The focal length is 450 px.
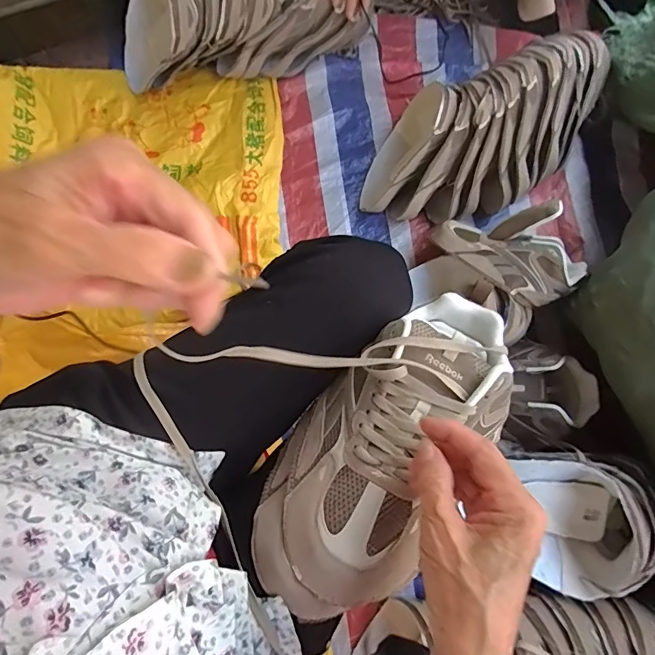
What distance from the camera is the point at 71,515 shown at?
0.25 meters

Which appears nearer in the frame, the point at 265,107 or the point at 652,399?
the point at 652,399

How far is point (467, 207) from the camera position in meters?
0.80

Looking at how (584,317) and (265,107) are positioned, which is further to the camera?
(265,107)

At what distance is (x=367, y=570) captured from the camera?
0.31m

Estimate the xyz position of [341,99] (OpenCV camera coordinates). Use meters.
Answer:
(0.028, -0.458, 0.896)

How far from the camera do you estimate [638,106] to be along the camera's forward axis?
2.486ft

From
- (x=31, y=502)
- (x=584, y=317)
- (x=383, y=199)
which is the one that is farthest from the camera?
(x=383, y=199)

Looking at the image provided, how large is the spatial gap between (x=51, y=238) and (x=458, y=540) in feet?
0.81

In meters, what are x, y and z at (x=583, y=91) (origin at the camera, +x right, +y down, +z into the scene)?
(0.437, -0.402, 0.763)

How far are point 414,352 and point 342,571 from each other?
0.17 m

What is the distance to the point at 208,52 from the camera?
2.681 feet

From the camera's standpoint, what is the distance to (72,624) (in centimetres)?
21.7

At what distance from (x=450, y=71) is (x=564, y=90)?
24.2 centimetres

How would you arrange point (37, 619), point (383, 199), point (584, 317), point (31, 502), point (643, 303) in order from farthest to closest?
1. point (383, 199)
2. point (584, 317)
3. point (643, 303)
4. point (31, 502)
5. point (37, 619)

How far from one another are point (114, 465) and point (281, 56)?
0.83m

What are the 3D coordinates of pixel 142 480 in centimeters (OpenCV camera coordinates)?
(-13.7, 11.3, 32.9)

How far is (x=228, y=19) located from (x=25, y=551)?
832 mm

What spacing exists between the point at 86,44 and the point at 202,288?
38.16 inches

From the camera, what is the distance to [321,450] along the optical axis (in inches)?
14.21

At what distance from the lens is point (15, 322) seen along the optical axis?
0.75m

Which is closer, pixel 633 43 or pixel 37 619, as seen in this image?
pixel 37 619

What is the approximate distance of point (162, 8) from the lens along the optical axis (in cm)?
80.7
